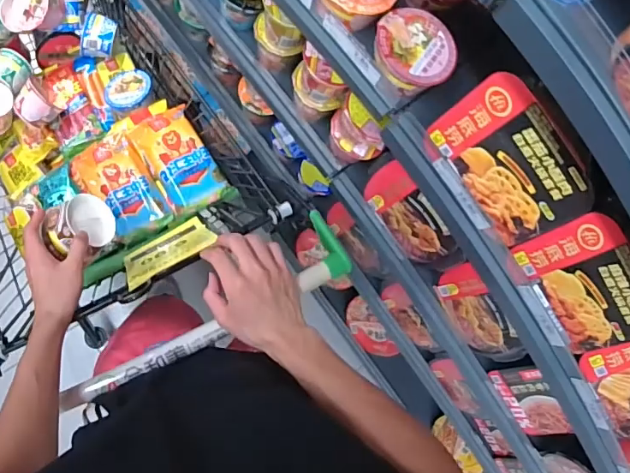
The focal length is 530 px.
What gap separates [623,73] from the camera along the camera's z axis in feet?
1.094

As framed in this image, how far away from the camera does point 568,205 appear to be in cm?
51.9

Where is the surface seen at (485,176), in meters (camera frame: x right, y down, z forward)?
(0.196, -0.062, 0.582)

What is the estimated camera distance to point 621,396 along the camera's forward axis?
22.87 inches

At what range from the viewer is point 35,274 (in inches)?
23.16

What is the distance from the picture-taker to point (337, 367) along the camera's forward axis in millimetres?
562

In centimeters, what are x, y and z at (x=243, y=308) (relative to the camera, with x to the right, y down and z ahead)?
(-7.8, 8.2, 59.0)

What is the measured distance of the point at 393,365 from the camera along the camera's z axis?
4.685 feet

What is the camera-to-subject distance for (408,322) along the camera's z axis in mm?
1136

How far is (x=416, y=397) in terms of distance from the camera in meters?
1.457

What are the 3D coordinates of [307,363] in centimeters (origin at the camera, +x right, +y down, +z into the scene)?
(-0.5, 13.9, 57.2)

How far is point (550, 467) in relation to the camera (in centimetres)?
87.7
